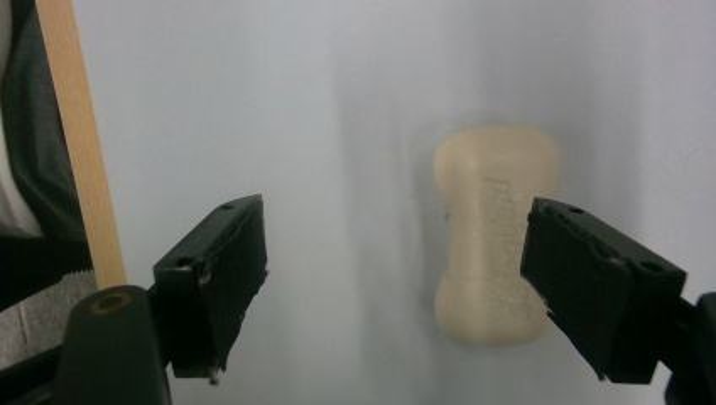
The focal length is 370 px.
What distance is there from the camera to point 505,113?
16.3cm

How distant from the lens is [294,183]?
172mm

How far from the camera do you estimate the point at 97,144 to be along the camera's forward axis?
0.574 feet

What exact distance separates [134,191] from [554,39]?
0.204m

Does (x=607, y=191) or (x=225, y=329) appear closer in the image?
(x=225, y=329)

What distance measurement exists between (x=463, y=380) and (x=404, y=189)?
0.101 m

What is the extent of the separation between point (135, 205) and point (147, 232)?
1.4 cm

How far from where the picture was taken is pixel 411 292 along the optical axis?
0.177 m

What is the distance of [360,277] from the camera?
0.580ft

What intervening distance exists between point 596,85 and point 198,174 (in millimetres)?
185

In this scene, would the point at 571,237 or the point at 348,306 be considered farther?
the point at 348,306

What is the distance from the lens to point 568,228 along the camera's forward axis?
0.082 metres

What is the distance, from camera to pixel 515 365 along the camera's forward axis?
0.180 meters

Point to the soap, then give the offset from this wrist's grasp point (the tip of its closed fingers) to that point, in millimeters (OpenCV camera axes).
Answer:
(493, 193), offset (42, -10, 24)

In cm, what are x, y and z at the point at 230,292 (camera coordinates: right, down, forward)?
(-2.7, 1.9, 7.7)

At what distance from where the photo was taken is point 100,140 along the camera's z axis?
0.566ft

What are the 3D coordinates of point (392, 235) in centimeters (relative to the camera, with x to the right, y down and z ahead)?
(1.7, 1.6, 17.3)
